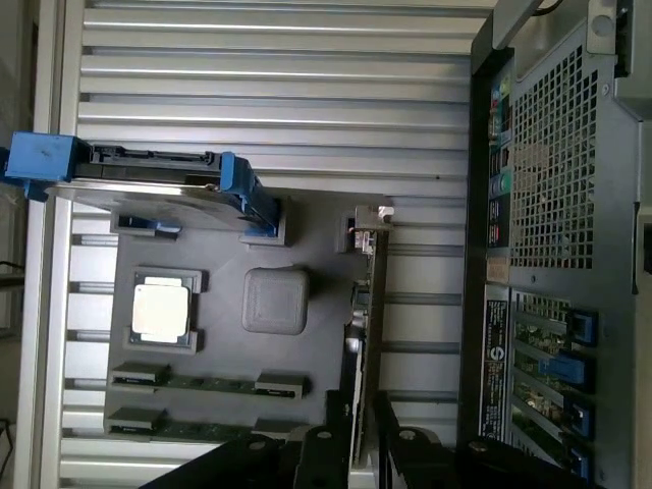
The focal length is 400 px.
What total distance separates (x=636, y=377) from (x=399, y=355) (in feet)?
0.580

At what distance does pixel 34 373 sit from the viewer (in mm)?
322

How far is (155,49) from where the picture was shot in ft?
1.100

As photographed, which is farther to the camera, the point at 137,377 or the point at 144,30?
the point at 144,30

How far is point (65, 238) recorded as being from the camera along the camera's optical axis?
32.8 centimetres

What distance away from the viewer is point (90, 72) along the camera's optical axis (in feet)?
1.104

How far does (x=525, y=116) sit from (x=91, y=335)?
364mm

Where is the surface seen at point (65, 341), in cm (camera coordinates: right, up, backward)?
(-21.3, -7.6, -32.6)

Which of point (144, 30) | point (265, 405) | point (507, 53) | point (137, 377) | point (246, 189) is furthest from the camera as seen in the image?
point (144, 30)

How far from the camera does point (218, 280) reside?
31.8cm

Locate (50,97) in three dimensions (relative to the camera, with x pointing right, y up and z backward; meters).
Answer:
(-0.229, 0.127, -0.331)

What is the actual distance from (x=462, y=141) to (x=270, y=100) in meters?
0.160

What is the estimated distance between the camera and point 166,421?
311 mm

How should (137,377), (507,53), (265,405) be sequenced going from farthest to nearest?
(265,405) > (137,377) > (507,53)

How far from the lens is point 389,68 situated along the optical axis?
0.329 m

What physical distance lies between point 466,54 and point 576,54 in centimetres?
13.9

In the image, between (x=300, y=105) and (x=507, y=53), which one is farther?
(x=300, y=105)

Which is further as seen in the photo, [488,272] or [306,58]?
[306,58]

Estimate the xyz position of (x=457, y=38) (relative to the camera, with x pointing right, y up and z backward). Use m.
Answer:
(0.109, 0.174, -0.327)

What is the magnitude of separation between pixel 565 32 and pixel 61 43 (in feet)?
1.253

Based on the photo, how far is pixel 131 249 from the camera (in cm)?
32.0

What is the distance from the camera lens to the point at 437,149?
0.326m

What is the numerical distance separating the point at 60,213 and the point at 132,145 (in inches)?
3.22
